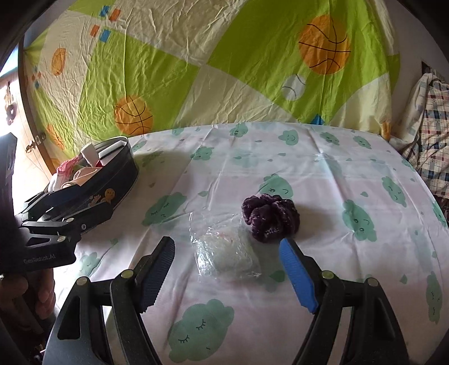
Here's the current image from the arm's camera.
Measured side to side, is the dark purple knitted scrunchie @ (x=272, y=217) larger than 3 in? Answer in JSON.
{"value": false}
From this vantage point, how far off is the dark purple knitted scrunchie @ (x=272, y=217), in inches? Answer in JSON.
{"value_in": 6}
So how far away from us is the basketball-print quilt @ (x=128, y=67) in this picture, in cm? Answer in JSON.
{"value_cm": 31}
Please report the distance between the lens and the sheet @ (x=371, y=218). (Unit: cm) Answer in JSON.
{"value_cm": 16}
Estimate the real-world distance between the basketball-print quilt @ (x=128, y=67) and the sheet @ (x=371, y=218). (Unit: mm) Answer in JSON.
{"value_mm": 599}
